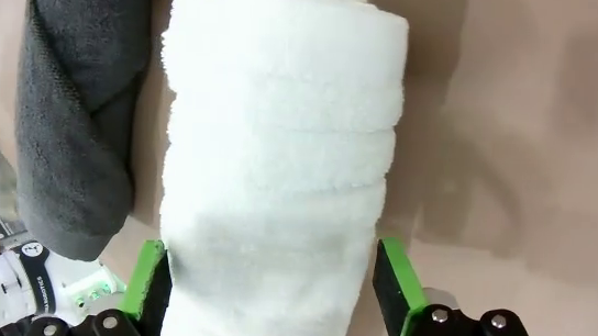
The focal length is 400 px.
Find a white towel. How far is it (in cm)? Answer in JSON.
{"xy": [286, 66], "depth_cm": 10.5}
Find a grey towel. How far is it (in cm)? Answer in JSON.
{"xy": [86, 53], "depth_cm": 20.6}
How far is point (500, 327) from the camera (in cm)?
8.6
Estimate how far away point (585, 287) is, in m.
0.123
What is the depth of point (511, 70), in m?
0.132
